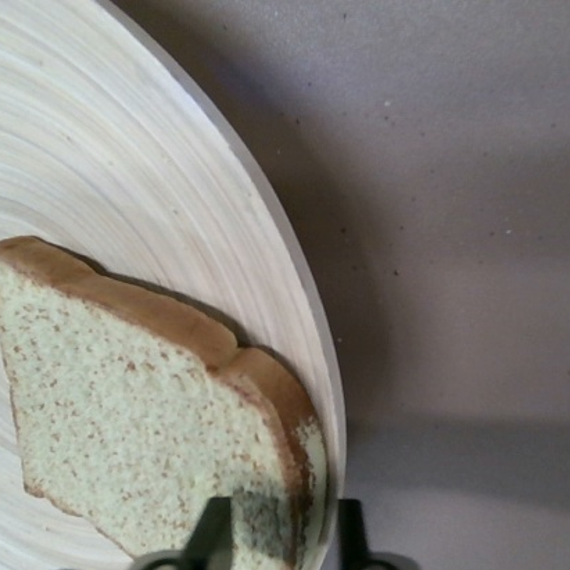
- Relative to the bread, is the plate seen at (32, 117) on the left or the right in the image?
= left
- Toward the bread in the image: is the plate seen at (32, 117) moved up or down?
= down
